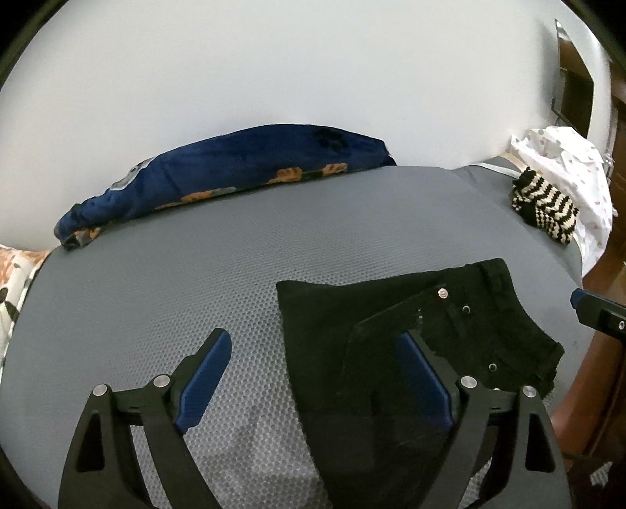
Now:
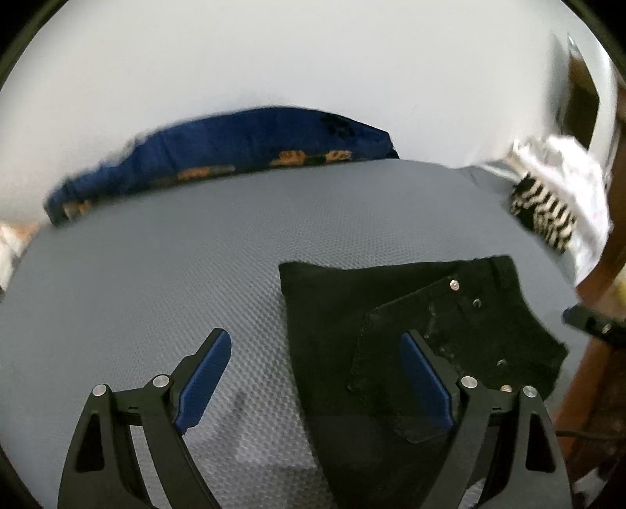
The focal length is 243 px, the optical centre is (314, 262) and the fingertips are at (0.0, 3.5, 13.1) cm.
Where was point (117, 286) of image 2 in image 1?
[126, 305]
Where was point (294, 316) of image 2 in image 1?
[290, 331]
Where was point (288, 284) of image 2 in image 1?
[285, 302]
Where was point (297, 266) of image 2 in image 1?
[293, 284]
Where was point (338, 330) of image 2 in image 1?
[327, 343]
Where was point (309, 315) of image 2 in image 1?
[301, 330]
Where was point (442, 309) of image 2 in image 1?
[430, 317]
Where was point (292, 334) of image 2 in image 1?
[285, 349]
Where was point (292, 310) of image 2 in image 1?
[288, 326]
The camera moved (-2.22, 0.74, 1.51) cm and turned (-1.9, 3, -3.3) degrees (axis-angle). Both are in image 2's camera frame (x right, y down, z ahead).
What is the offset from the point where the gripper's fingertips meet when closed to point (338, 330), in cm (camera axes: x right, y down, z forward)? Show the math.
Same point in image 1: (327, 343)
Lens distortion: small
Corrected for the turn = (327, 343) rotated by (1.9, -3, 3.3) degrees = (310, 334)
Parallax in x = 310 − 338 = -28 px
Pixels from centre = 310 − 314 = -4 px
Depth = (focal length × move right − pixels from centre × move ahead) ÷ parallax = (243 × (-2.22) − (-4) × 1.51) ÷ (-28) = (-539.46 − (-6.04)) ÷ (-28) = -533.42 ÷ (-28) = 19.1 cm
Right of the camera ≈ 1.9 cm
Down from the camera ≈ 5.5 cm
Offset = (right, down, depth) − fingertips = (1.9, 5.5, 19.1) − (0.0, 3.5, 13.1) = (1.9, 2.0, 6.0) cm
Between the fingers? no
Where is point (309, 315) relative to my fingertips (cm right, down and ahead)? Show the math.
Same point in image 1: (301, 330)
Lens distortion: small
Corrected for the turn = (301, 330) rotated by (1.9, -3, 3.3) degrees = (285, 320)
Parallax in x = 285 − 309 = -24 px
Pixels from centre = 285 − 314 = -29 px
Depth = (focal length × move right − pixels from centre × move ahead) ÷ parallax = (243 × (-2.22) − (-29) × 1.51) ÷ (-24) = (-539.46 − (-43.79)) ÷ (-24) = -495.67 ÷ (-24) = 20.7 cm
Right of the camera = (x − centre x) × depth ÷ focal length = (309 − 314) × 20.7 ÷ 243 = -0.4 cm
Down from the camera = (y − centre y) × depth ÷ focal length = (315 − 262) × 20.7 ÷ 243 = 4.5 cm
Offset = (right, down, depth) − fingertips = (-0.4, 4.5, 20.7) − (0.0, 3.5, 13.1) = (-0.4, 1.0, 7.6) cm
Between the fingers? no
